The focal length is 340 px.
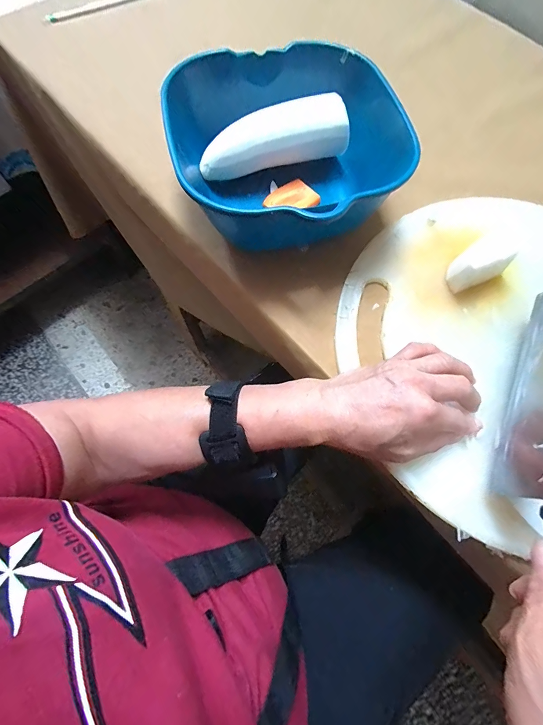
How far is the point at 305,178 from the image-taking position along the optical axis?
0.382m

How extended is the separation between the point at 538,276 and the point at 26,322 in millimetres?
1235

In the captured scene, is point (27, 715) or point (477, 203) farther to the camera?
point (477, 203)

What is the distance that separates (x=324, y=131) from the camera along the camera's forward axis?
345 millimetres

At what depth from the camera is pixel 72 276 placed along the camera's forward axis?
1.011 meters

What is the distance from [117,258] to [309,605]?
1.046m

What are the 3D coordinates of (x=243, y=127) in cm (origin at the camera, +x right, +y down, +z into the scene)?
(-2.8, -23.4, 33.8)

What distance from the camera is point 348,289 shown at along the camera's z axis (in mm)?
331

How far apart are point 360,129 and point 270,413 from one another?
32.3 cm

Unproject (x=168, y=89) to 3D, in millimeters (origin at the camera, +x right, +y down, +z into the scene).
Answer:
(-95, -249, 310)

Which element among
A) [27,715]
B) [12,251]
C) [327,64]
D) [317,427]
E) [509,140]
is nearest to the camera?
[27,715]

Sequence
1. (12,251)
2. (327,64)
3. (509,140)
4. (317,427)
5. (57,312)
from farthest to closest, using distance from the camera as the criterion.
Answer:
(57,312) > (12,251) > (509,140) > (327,64) > (317,427)

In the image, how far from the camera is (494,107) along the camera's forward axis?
0.446 meters

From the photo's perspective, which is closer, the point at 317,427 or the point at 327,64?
the point at 317,427

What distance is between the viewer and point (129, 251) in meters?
1.072

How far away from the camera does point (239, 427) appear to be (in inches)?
10.16

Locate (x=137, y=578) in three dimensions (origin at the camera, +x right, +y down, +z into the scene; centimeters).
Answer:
(-7.8, 12.6, 19.8)

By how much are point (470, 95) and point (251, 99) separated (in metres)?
0.302

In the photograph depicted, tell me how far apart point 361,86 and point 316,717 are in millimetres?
640

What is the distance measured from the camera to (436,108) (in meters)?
0.433

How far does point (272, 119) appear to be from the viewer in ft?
1.105

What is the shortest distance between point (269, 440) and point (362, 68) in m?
0.379

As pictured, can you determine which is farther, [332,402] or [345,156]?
[345,156]
